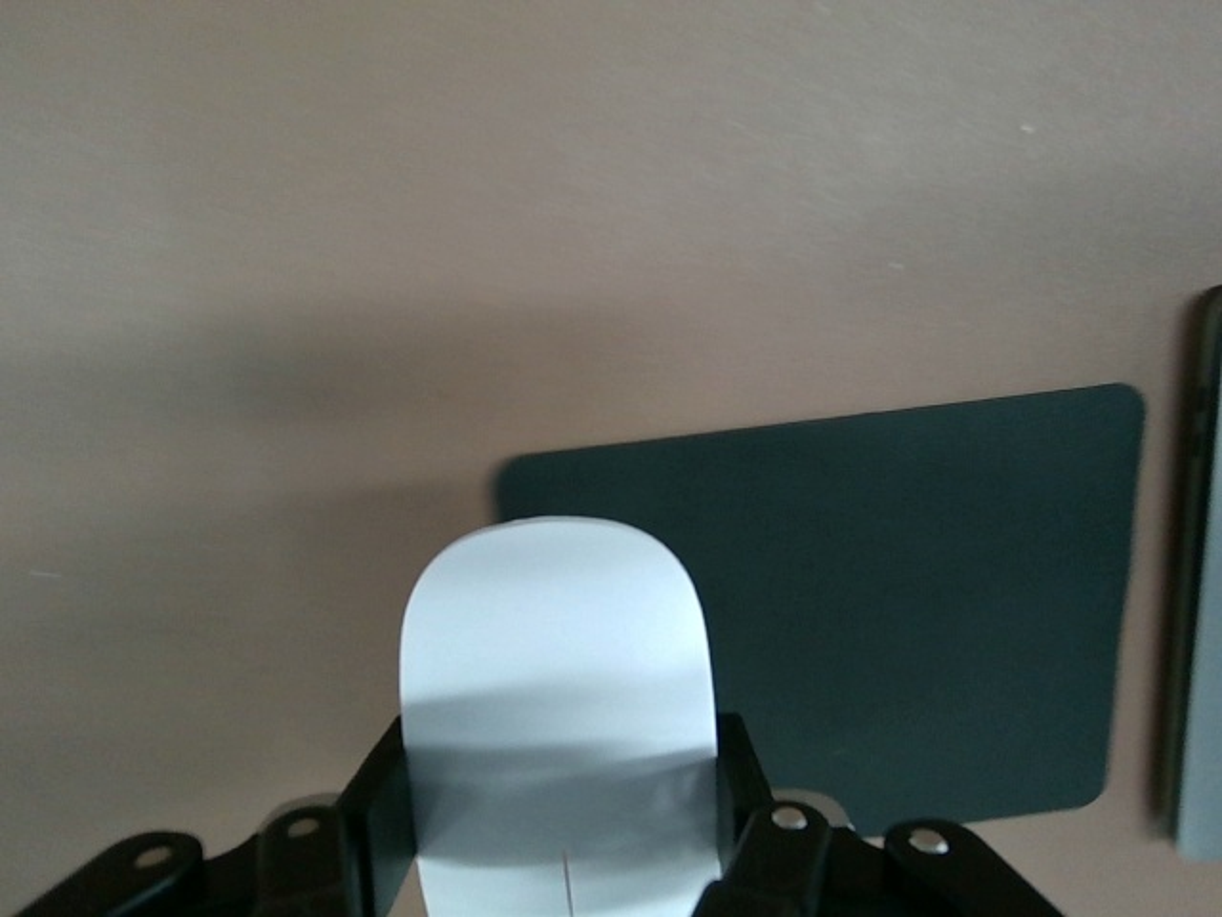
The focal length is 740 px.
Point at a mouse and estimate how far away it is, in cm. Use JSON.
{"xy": [558, 707], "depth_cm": 14.4}
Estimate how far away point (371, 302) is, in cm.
20.6
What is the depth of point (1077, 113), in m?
0.20
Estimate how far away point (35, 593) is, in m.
0.23
